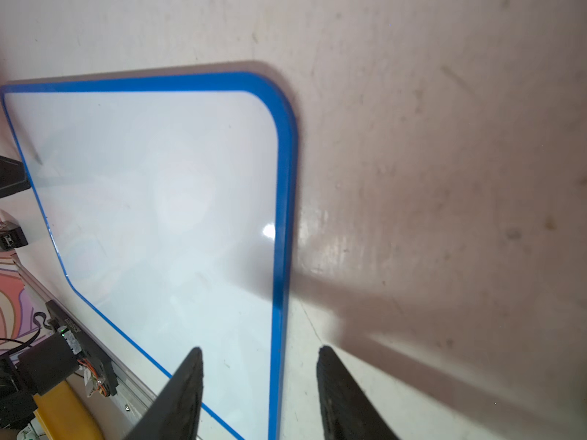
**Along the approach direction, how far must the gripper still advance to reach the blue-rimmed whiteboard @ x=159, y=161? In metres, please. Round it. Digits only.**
0.06

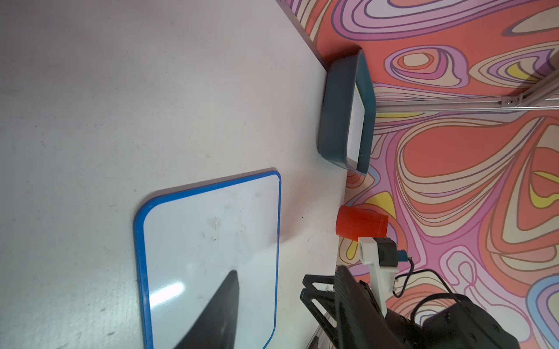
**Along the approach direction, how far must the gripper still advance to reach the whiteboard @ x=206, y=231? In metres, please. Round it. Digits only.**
0.10

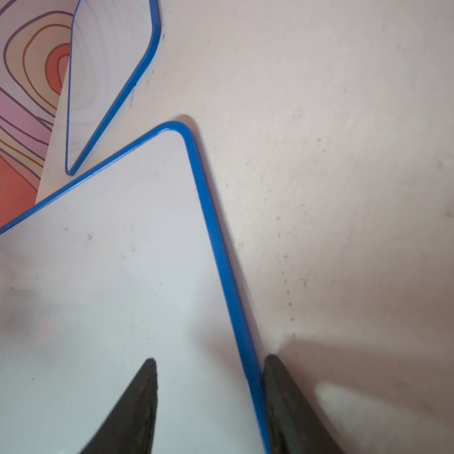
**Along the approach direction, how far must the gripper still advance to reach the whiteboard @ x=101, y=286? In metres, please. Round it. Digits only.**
0.08

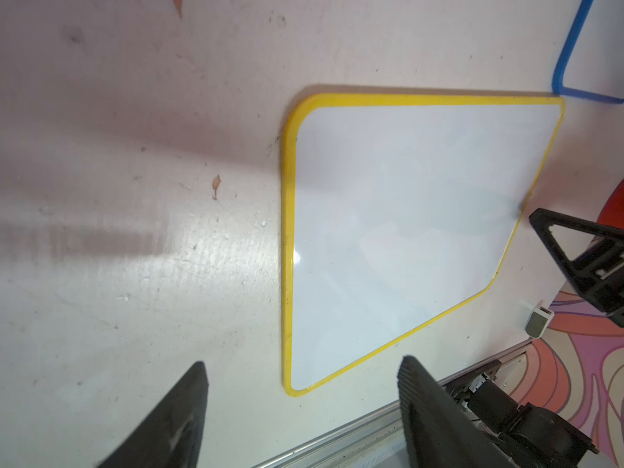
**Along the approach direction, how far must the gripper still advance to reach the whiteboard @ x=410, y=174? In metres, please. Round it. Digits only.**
0.12

